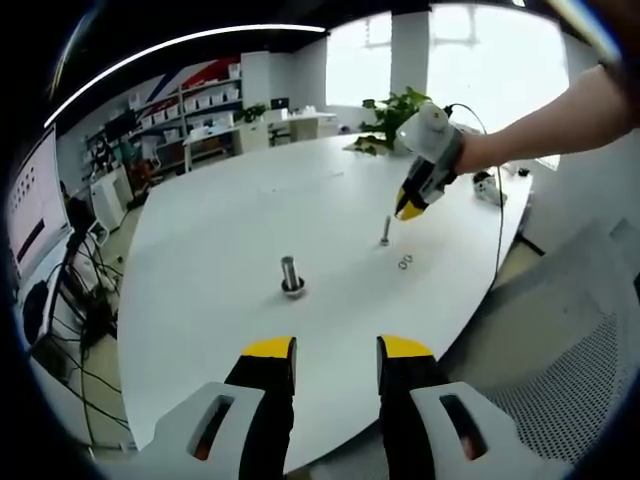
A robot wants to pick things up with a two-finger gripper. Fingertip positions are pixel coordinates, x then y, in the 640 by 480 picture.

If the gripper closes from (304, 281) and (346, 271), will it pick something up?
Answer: No

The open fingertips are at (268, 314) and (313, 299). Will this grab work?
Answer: No

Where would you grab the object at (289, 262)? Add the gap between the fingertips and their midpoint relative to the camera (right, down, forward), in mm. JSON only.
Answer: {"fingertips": [[269, 279], [310, 270]], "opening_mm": 62, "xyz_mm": [-63, 46, 303]}

